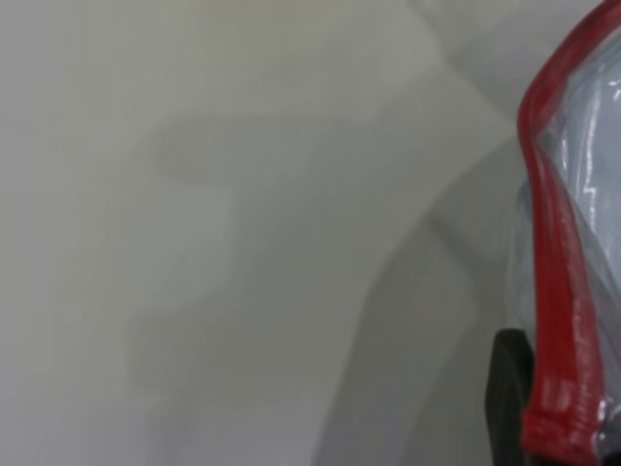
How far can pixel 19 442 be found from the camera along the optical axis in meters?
0.210

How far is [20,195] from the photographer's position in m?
0.255

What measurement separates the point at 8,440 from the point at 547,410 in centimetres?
18.9

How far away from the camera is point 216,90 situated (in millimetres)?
288

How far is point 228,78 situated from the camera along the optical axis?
29.2cm

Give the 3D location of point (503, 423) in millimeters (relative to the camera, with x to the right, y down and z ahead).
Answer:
(36, 36, 116)

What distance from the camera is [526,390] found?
0.336 ft

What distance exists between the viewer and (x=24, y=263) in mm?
241

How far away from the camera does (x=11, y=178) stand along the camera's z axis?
25.7 cm

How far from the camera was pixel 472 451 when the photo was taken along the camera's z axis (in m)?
0.222

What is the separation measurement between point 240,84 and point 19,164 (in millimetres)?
105

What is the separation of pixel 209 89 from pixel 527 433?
237 mm

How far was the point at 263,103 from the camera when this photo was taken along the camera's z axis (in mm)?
287

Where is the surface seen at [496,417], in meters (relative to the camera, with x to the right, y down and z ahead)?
(0.036, 0.036, 0.122)

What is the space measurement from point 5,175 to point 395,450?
19.7 cm

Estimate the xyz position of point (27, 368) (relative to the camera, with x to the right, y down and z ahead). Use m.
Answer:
(-0.107, 0.048, 0.222)

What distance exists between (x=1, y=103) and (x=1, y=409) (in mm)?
138
